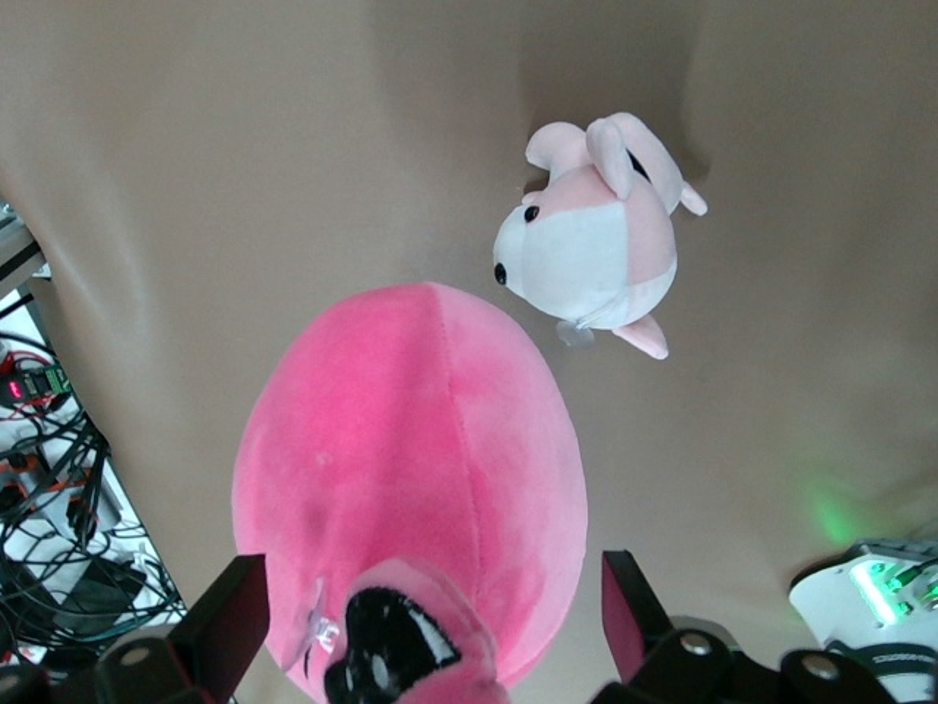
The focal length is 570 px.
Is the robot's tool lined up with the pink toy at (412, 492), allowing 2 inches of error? yes
